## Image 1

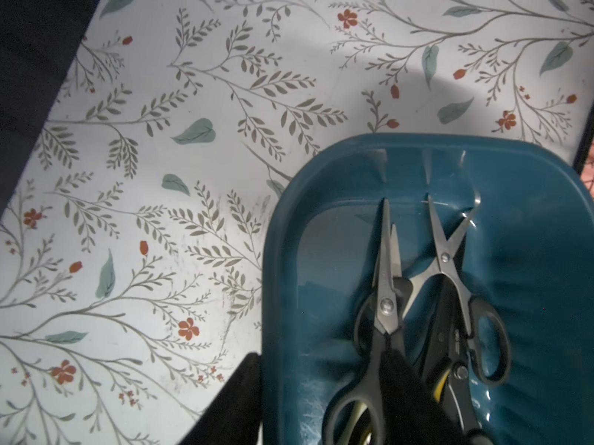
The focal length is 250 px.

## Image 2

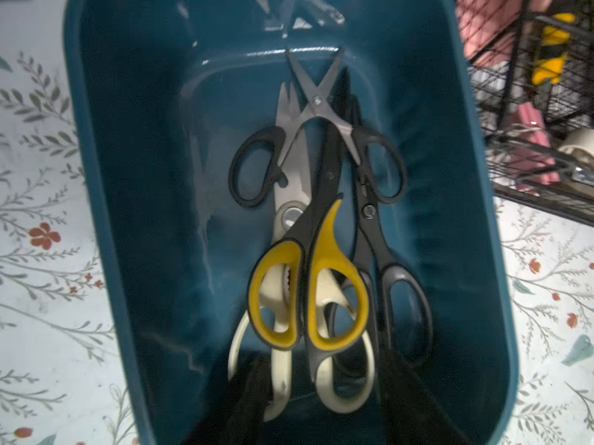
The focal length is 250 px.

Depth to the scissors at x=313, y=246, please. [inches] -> about 5.5 inches
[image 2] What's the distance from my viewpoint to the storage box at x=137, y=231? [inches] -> about 4.4 inches
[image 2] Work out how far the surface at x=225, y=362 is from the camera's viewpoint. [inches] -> about 6.2 inches
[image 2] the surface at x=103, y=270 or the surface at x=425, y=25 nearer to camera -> the surface at x=103, y=270
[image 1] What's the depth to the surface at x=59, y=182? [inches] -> about 7.9 inches
